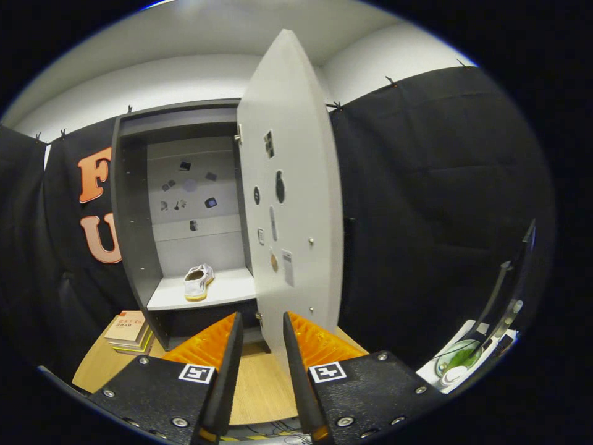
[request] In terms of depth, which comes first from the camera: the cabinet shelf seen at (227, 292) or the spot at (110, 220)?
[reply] cabinet shelf seen at (227, 292)
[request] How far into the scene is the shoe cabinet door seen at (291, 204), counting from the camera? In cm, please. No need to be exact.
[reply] 24
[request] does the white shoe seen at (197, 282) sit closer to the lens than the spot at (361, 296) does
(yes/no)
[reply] yes
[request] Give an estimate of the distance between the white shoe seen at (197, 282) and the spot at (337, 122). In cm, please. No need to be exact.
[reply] 138
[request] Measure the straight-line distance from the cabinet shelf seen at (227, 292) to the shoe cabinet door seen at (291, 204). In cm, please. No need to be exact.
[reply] 43
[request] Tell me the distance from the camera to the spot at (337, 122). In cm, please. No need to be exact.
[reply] 125
